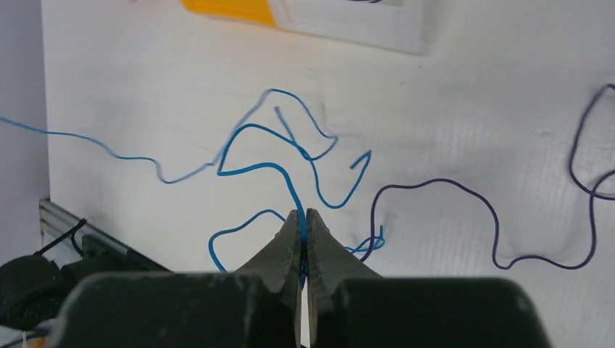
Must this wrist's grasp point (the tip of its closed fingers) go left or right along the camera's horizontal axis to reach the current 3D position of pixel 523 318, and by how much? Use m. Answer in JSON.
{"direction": "right", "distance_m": 0.022}

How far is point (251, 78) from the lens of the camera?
319 mm

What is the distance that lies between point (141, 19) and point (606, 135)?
0.485 metres

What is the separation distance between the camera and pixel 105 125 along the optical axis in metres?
0.486

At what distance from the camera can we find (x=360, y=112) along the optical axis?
10.23 inches

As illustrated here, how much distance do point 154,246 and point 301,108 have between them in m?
0.310

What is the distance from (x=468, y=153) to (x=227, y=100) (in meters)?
0.242

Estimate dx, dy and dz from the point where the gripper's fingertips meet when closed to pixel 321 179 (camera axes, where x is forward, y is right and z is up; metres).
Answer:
(0.137, 0.017, 0.011)

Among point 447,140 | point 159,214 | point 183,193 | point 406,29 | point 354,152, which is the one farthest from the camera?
point 159,214

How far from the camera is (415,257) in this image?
0.811 feet

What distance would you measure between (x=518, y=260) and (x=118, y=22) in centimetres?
53.6

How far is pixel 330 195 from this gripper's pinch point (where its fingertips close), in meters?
0.136

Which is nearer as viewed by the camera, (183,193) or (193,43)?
(193,43)

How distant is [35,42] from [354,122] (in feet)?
2.263

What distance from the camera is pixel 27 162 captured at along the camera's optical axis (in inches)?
25.55

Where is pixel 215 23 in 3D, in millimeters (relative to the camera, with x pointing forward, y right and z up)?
(338, -95, 160)

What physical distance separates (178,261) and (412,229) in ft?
1.038

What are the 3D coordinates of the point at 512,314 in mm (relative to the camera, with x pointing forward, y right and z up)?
(30, 20, -14)

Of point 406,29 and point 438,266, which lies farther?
point 438,266

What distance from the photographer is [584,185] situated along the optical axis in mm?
187

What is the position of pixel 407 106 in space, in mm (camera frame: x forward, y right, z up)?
(239, 79, 50)

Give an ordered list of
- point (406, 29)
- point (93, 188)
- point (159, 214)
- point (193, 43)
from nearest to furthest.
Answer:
point (406, 29)
point (193, 43)
point (159, 214)
point (93, 188)

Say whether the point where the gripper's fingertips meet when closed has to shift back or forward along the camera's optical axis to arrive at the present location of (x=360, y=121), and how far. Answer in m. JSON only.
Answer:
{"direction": "forward", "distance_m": 0.111}

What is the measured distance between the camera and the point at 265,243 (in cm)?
33.1

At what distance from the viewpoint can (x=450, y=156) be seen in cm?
22.6

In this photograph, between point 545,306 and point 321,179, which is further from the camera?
point 321,179

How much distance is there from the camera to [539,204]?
19.9 centimetres
